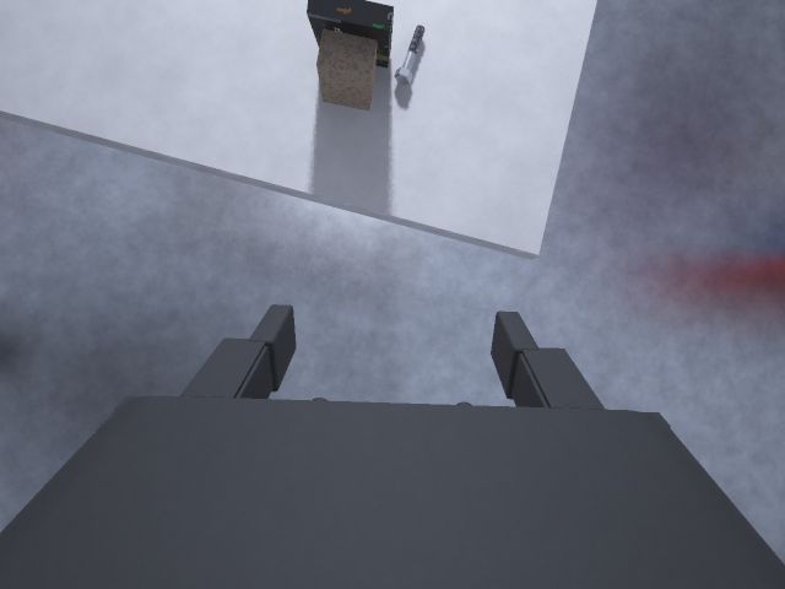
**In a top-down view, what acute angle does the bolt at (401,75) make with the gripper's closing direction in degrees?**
72

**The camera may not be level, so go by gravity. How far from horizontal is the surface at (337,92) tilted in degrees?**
90

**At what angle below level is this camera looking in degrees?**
85

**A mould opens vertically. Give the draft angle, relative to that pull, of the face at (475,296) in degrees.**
90

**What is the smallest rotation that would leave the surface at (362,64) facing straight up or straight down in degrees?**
0

